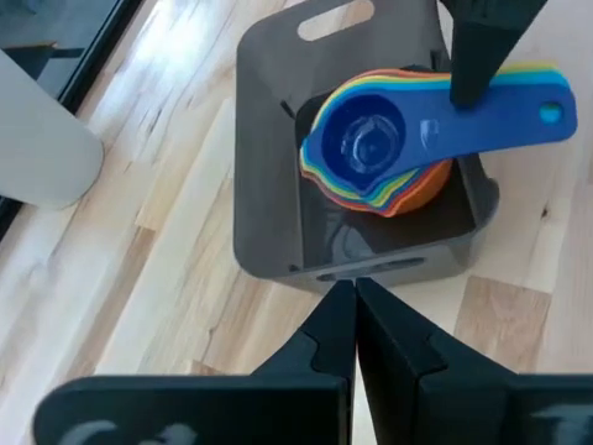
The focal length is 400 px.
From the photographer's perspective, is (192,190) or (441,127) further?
(192,190)

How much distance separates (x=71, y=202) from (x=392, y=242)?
33.7 centimetres

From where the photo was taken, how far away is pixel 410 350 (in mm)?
65

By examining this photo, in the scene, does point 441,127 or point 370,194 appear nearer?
point 441,127

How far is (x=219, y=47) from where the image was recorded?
1.420 feet

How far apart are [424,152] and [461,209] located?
0.078 meters

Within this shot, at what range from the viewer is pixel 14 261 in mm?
426

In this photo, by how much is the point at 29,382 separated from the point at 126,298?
0.111m

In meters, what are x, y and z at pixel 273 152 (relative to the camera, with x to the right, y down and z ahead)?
(-0.017, -0.054, 0.313)

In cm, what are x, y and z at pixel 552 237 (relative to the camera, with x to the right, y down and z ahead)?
(15.0, 0.9, 22.5)

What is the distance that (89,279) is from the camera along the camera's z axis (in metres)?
0.368

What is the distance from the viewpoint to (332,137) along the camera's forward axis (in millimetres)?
244

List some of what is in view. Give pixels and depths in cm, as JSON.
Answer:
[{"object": "nested measuring cups", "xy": [376, 147], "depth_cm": 23.7}]

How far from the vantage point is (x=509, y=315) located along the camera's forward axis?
0.219 metres

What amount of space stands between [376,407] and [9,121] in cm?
40.5

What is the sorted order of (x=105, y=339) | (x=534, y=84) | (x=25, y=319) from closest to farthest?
(x=534, y=84) → (x=105, y=339) → (x=25, y=319)

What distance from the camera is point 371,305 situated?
85 millimetres

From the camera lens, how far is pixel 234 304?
297 mm
